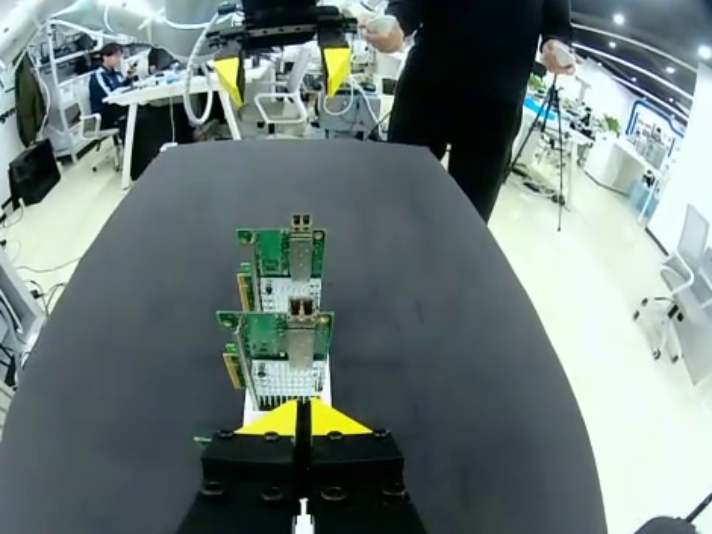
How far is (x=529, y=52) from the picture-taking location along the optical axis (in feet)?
2.209

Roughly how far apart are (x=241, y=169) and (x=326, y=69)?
1.459 feet

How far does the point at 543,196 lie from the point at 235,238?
296.3 centimetres

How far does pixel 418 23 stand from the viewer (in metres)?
0.709

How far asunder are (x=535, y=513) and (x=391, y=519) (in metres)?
0.270

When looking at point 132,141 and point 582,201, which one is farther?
point 582,201

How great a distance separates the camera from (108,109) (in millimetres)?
1912

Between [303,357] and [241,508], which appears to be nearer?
[241,508]

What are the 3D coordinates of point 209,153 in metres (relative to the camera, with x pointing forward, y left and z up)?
(0.650, 0.327, 0.266)

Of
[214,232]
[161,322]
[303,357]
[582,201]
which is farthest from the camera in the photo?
[582,201]

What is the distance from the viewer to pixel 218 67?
19.4 centimetres

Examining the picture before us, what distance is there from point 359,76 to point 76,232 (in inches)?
193.04

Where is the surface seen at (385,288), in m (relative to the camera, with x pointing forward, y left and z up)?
(0.390, -0.036, -0.026)

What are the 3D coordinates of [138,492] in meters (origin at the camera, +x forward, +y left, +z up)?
(0.176, 0.181, -0.194)

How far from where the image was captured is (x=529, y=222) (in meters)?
2.180

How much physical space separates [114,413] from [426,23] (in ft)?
3.547

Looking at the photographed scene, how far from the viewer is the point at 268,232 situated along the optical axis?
219 mm

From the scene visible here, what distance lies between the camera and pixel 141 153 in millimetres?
1976

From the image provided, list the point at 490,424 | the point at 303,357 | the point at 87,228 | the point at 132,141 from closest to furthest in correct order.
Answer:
the point at 303,357, the point at 490,424, the point at 87,228, the point at 132,141

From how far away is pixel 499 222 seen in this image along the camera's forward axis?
2103 millimetres

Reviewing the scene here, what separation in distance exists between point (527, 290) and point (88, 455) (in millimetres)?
1885

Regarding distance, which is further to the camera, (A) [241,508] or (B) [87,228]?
(B) [87,228]

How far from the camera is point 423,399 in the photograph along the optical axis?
0.286 meters
